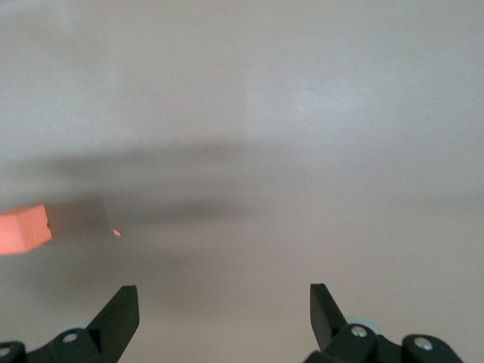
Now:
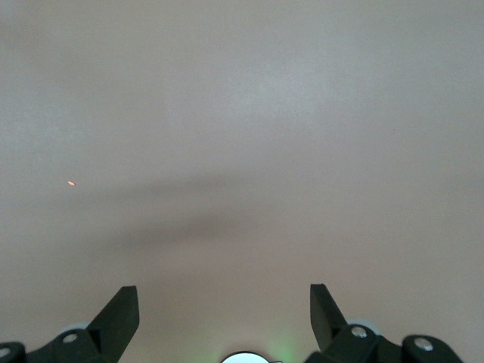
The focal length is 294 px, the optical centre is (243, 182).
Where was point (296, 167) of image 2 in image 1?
[397, 250]
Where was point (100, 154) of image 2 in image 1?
[153, 205]
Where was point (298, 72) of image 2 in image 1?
[421, 132]
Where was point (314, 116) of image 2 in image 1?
[432, 190]
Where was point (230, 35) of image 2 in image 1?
[338, 76]
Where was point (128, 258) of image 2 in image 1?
[171, 327]
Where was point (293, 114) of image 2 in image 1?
[405, 184]
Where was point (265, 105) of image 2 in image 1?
[371, 169]
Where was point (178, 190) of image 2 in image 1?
[242, 258]
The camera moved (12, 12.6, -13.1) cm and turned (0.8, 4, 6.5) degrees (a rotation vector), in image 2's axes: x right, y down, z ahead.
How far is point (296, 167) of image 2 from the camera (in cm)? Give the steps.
Match in image 1: (397, 250)
Lens distortion: small
Corrected for the turn = (397, 250) rotated by (-0.8, -4, -6.5) degrees = (379, 236)
Parallax in x = 379 - 296 = 83 px
Pixels from centre = 379 - 243 = 136 px
Depth = (focal length * move right - pixels from centre * move ahead) / parallax = (294 * 12 - 136 * (-13.1)) / 83 = (3528 - (-1781.6)) / 83 = 5309.6 / 83 = 64.0 cm
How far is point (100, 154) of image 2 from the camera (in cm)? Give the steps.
Match in image 1: (153, 205)
Lens distortion: small
Corrected for the turn = (153, 205) rotated by (-0.8, -4, -6.5) degrees = (133, 221)
Parallax in y = 221 - 154 = 67 px
Pixels from centre = 221 - 182 = 39 px
Depth = (focal length * move down - pixels from centre * move ahead) / parallax = (294 * 12.6 - 39 * (-13.1)) / 67 = (3704.4 - (-510.9)) / 67 = 4215.3 / 67 = 62.9 cm
